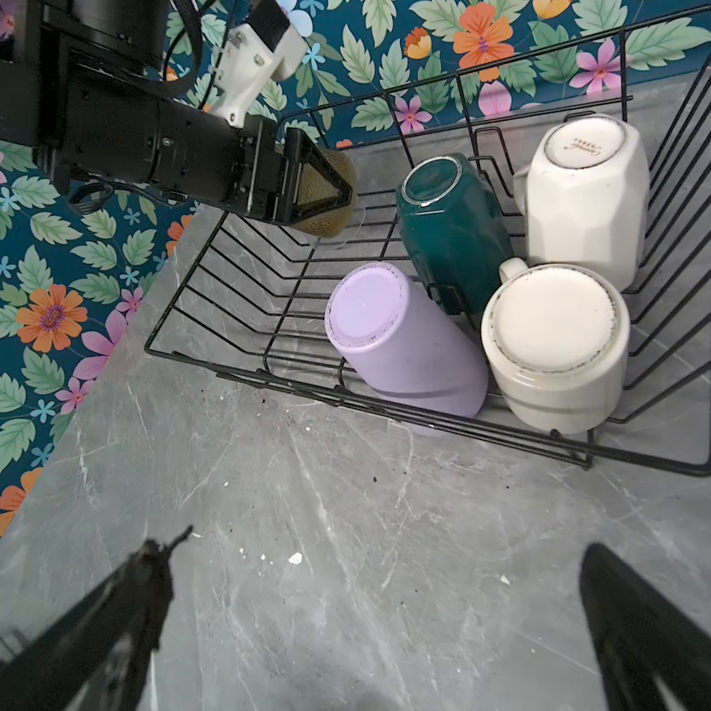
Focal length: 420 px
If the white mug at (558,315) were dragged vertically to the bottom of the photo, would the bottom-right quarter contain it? Yes
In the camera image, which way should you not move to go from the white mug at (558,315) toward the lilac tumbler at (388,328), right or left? Right
